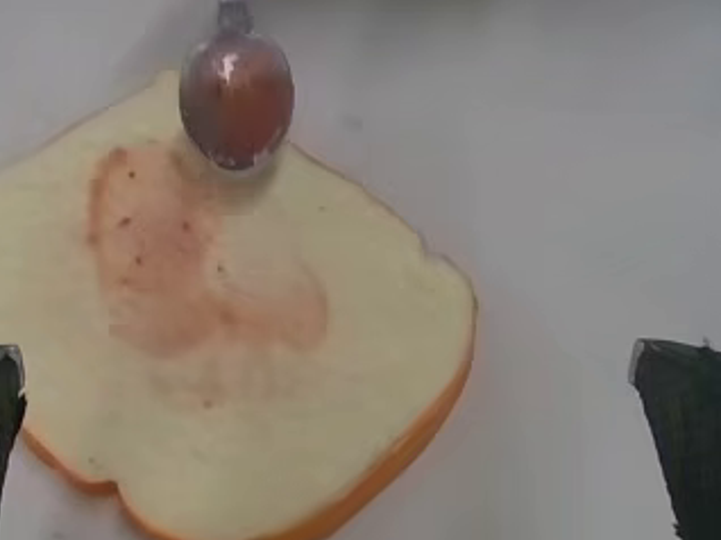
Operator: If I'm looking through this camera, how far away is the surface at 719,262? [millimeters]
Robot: Roughly 245 mm
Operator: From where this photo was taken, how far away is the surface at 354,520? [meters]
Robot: Roughly 0.188 m
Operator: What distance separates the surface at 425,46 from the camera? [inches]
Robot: Roughly 12.1 in
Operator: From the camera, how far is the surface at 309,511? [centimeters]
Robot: Roughly 17.7 cm
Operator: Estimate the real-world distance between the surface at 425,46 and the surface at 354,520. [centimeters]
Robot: Roughly 17.6 cm
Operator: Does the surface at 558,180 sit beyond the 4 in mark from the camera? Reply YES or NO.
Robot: YES
